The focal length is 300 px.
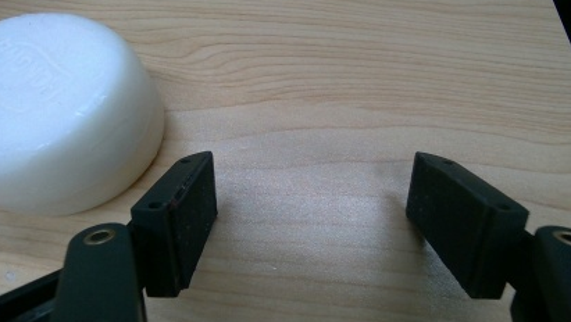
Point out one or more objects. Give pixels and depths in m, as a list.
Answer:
- bar (63, 114): 0.081 m

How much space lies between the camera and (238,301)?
0.093m

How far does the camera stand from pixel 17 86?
0.278ft

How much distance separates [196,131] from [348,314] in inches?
3.40

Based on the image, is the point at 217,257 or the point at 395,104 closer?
the point at 217,257

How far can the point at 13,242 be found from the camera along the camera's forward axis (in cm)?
10.1

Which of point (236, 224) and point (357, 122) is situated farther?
point (357, 122)

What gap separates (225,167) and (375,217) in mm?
58

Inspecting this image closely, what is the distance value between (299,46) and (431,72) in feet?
0.206

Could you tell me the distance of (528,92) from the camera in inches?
5.25

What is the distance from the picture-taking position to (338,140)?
12.1cm

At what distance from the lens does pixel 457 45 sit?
14.7 cm

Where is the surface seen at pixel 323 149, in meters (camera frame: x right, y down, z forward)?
(0.015, -0.005, 0.119)

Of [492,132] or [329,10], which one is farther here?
[329,10]

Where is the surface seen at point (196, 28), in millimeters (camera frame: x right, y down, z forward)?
(-45, -67, 152)

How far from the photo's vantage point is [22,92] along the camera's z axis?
84mm

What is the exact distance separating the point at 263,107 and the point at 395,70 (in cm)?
6.4

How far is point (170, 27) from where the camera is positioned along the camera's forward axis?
152 mm
